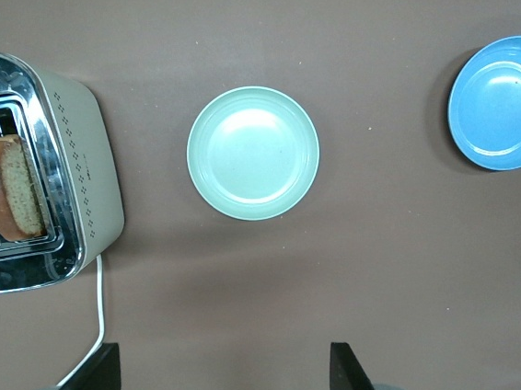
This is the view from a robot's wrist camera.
Would a gripper nudging the toaster straight to the image's closest side edge push it left or right? Answer in JSON. -> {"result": "left"}
Does dragging the toaster leftward take it away from the middle of the image? Answer in JSON. -> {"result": "yes"}
